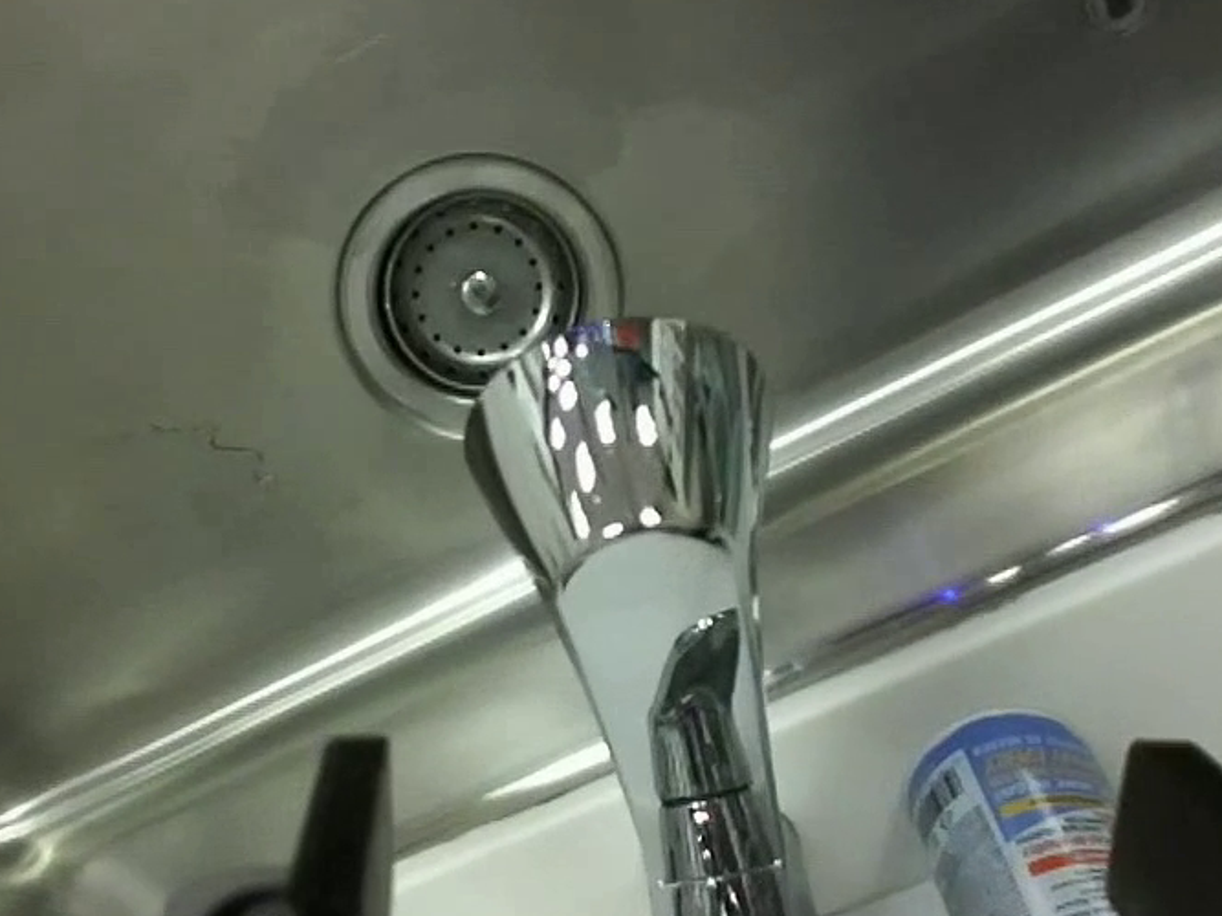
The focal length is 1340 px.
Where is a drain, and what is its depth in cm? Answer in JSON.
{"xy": [480, 255], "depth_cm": 53.5}
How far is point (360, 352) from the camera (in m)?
0.56
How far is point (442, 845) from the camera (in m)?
0.51
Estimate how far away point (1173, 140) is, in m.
0.51
